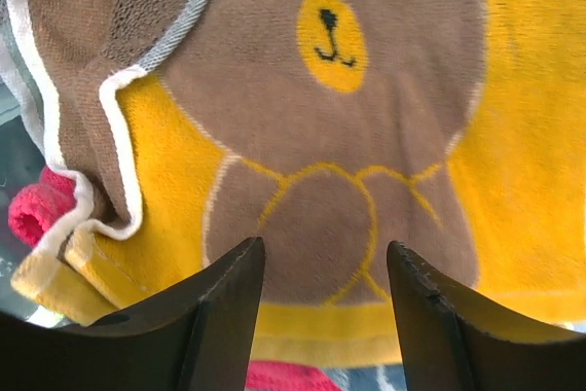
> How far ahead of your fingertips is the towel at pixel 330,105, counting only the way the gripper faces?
About 0.060 metres.
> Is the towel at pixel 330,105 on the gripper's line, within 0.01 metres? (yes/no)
No.
